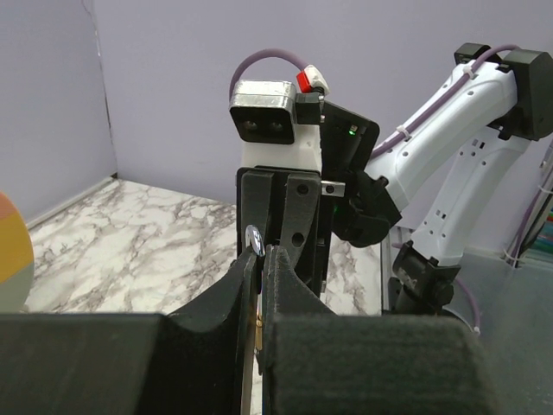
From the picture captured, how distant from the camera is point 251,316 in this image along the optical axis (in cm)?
8.7

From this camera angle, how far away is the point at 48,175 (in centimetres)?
74.1

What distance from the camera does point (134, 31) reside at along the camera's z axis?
76.8 cm

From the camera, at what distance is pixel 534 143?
662 millimetres

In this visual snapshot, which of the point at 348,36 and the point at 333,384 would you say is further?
the point at 348,36

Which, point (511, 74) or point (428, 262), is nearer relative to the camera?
point (511, 74)

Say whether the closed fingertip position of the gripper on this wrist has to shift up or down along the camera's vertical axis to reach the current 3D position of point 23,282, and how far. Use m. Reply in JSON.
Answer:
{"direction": "down", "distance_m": 0.078}

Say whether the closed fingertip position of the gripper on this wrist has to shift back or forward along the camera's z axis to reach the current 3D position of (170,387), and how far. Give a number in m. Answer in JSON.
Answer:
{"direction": "back", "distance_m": 0.114}

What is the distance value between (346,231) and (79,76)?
0.750 m

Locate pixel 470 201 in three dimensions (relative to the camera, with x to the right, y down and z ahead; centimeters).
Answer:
(25.3, -1.4, 44.5)

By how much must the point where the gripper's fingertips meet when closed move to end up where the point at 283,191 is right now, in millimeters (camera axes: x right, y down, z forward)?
(10, -33, 87)

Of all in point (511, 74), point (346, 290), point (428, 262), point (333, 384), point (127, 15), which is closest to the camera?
point (333, 384)

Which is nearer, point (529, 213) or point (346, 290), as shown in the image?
point (346, 290)

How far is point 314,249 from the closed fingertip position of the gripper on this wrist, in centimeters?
9.9

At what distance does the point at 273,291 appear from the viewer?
0.302ft

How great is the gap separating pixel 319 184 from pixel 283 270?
12.3cm

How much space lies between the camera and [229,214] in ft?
2.692

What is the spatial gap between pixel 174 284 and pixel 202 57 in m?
0.502

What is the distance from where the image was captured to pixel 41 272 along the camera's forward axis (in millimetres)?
585

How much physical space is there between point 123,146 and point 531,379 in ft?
3.294

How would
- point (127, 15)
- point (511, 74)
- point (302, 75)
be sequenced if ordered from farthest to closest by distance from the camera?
point (127, 15), point (511, 74), point (302, 75)

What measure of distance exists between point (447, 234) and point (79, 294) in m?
0.579

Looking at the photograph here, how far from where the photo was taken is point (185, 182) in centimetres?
92.7

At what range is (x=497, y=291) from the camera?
66.8 centimetres

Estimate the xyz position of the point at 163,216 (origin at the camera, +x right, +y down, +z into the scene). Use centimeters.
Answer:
(-26.8, 1.0, 78.1)

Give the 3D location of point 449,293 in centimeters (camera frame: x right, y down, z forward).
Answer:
(25.5, 12.2, 50.3)

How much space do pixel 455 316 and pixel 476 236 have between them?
267mm
